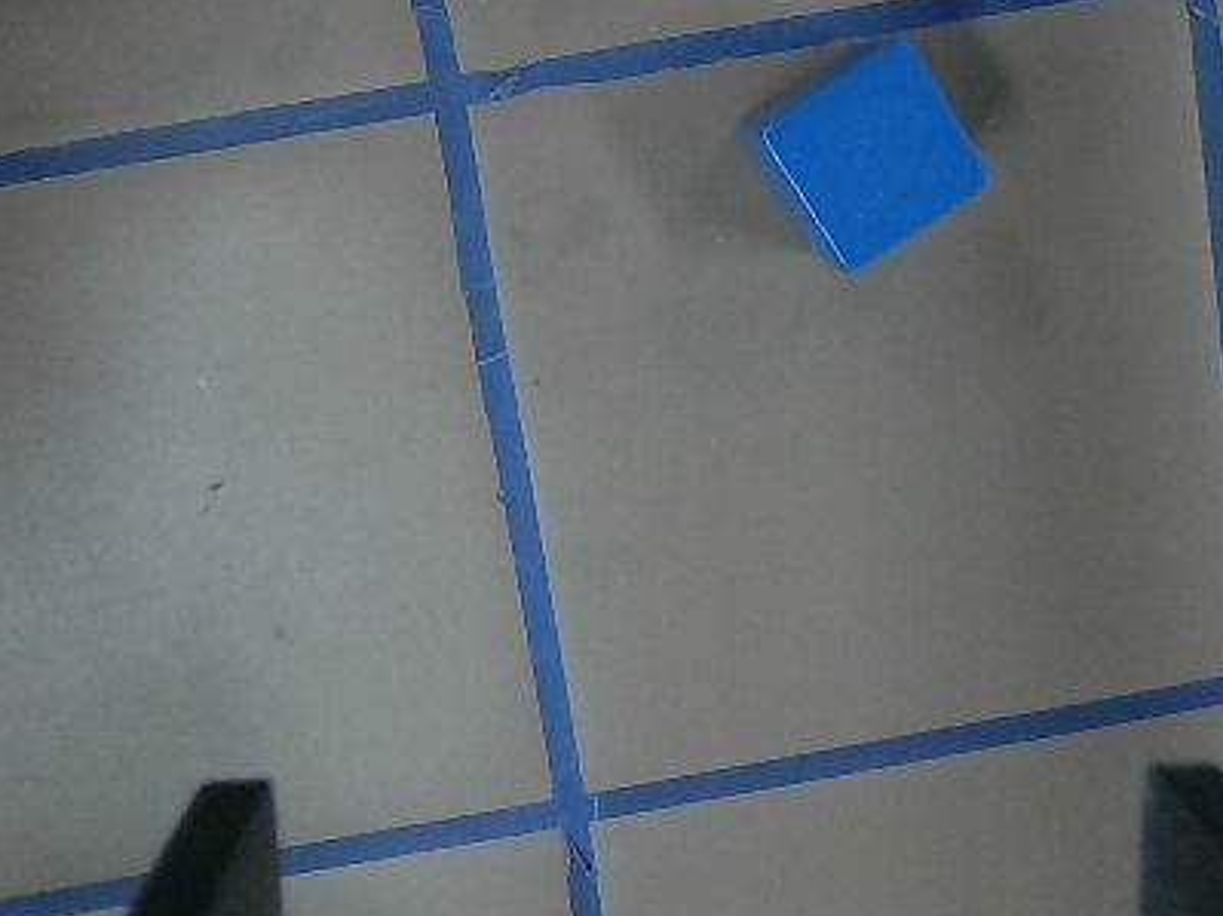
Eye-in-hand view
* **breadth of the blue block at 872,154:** 53 millimetres
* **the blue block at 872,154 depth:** 398 millimetres
